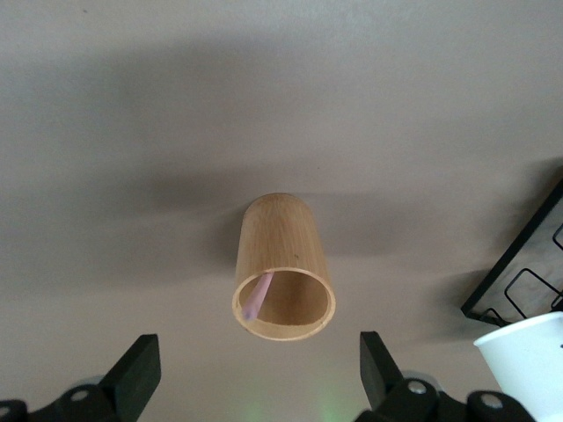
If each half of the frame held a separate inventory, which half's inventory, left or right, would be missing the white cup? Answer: Left.
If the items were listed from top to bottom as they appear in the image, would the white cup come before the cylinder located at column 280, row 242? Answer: No.
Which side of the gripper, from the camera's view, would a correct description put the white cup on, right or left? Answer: Right.
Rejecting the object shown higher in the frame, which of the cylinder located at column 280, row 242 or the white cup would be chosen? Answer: The white cup.
